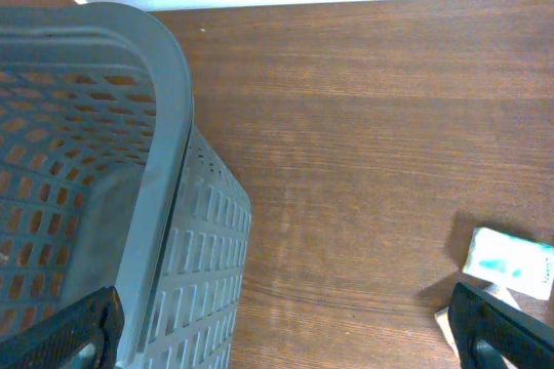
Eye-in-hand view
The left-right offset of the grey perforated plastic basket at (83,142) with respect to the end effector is 0.234 meters to the left.
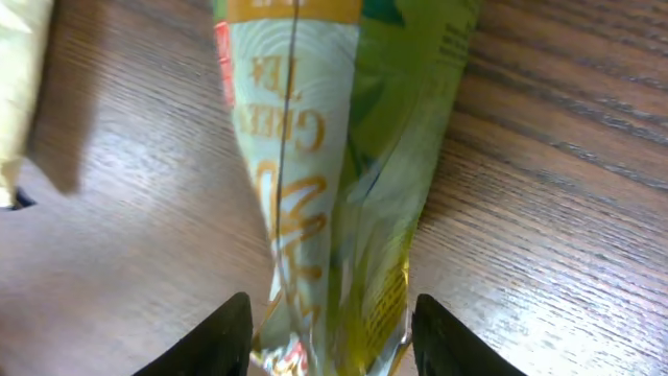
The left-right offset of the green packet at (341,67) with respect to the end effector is 0.002 meters to the right.
